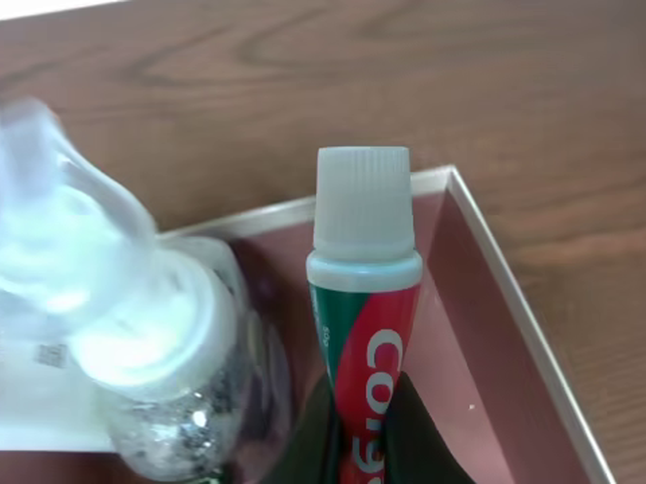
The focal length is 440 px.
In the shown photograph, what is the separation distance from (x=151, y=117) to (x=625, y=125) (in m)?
0.34

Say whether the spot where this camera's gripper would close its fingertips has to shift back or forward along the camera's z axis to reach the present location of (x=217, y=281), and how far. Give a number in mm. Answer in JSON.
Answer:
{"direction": "forward", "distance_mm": 36}

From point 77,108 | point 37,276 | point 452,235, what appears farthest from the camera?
point 77,108

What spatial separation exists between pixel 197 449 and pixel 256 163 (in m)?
0.21

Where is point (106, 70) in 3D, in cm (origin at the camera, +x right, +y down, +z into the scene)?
(-17.6, -14.0, 36.7)

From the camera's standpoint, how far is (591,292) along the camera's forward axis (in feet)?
0.78

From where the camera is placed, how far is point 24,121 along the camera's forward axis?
0.334 feet

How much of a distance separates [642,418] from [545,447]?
0.10 metres

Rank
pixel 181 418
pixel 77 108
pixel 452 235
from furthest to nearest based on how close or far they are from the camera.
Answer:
pixel 77 108
pixel 452 235
pixel 181 418

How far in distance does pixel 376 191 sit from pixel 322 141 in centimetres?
24.9

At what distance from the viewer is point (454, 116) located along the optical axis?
0.31m

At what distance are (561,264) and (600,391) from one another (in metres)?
0.07

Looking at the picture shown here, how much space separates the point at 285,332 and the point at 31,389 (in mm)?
133

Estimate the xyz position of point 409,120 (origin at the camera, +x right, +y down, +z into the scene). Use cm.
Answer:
(6.3, -8.8, 31.3)

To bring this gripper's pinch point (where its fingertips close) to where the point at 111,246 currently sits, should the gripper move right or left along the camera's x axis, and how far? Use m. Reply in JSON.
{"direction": "left", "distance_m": 0.048}

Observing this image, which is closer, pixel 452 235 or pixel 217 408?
pixel 217 408

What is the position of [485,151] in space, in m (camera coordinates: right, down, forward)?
(0.112, -0.063, 0.294)

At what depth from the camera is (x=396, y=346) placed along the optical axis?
0.242 feet

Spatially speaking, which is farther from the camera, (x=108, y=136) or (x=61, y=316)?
(x=108, y=136)

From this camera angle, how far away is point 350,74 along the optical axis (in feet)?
1.12

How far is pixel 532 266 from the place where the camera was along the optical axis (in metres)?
0.25

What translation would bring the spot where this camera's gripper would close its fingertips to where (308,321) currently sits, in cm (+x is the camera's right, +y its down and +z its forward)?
(-1.3, 1.0, 14.8)

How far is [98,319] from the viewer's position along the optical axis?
0.09 meters

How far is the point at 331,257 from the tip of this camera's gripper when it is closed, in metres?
0.04

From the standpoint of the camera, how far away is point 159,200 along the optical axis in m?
0.30

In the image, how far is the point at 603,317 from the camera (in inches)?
9.08
